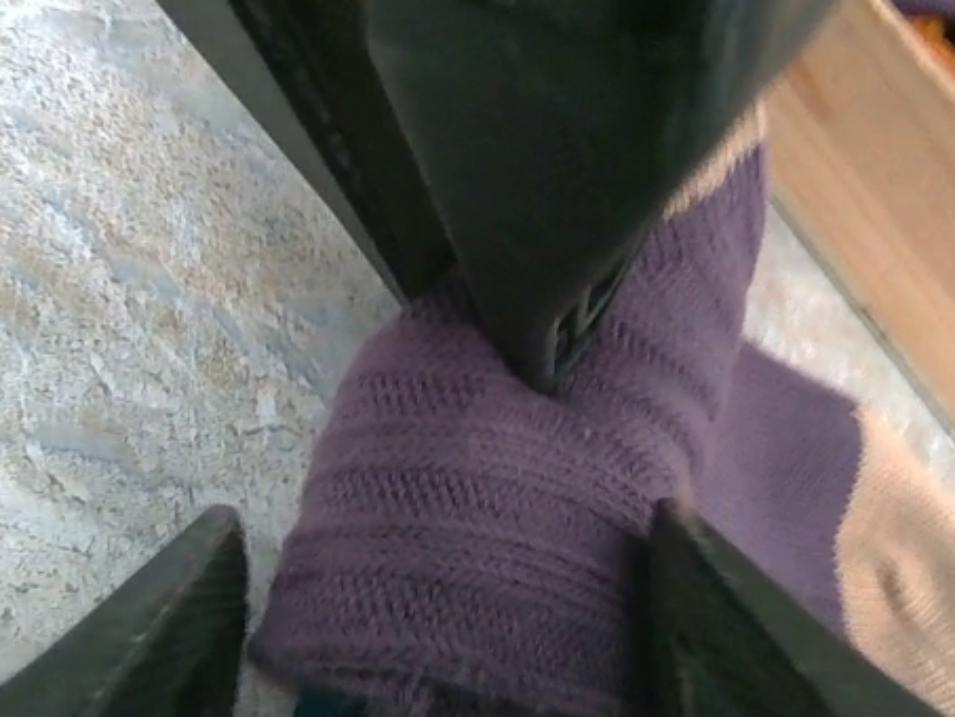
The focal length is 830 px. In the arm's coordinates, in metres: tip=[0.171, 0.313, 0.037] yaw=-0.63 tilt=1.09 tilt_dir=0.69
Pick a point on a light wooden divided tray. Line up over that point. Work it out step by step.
Light wooden divided tray: pixel (947, 235)
Where the gripper would land: (445, 549)
Gap right in the picture ≈ 0.128 m
Gap up in the picture ≈ 0.079 m
Picture right, in the arm's axes = (cos(yaw), sin(yaw)) = (cos(-0.63), sin(-0.63)) = (0.808, -0.589)
Picture up, in the arm's axes = (-sin(yaw), cos(yaw)) = (0.589, 0.808)
Move = gap right × picture right + gap up × picture up = 0.128 × (0.808, -0.589) + 0.079 × (0.589, 0.808) = (0.150, -0.012) m
Target = tip + move = (0.171, 0.313) + (0.150, -0.012) = (0.321, 0.301) m
Distance to move = √(0.150² + (-0.012)²) = 0.150 m
Already lined up (within 0.02 m)? 0.150 ≥ 0.02, so no
